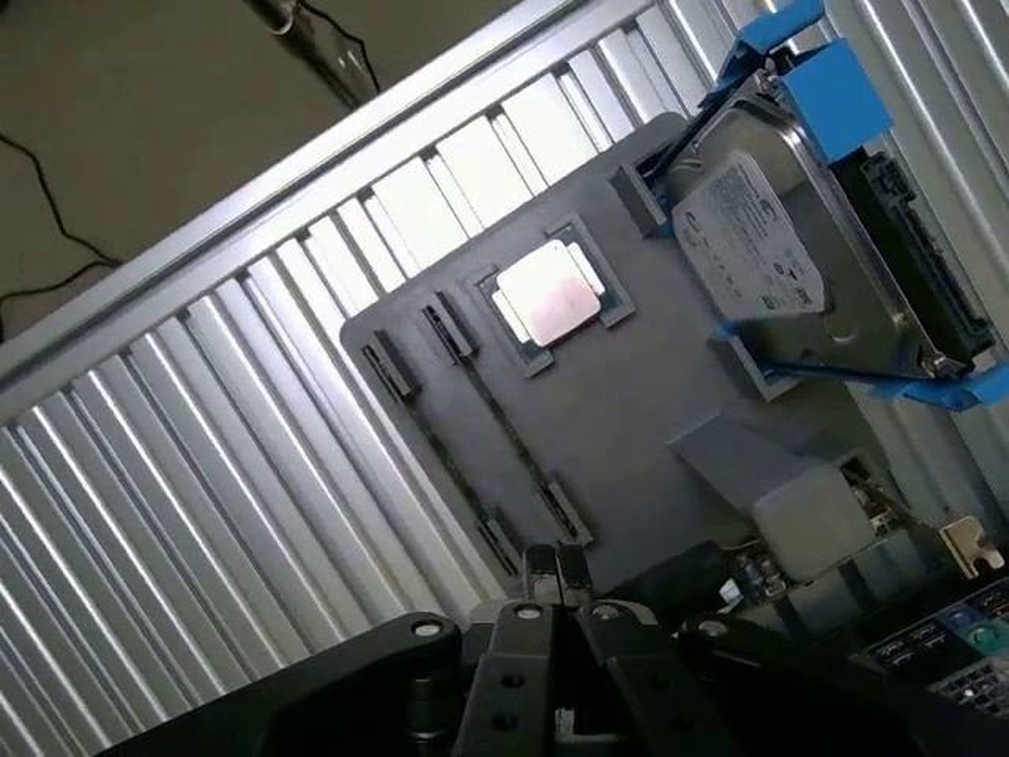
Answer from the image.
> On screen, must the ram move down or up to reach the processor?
up
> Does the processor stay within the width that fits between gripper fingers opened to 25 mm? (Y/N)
N
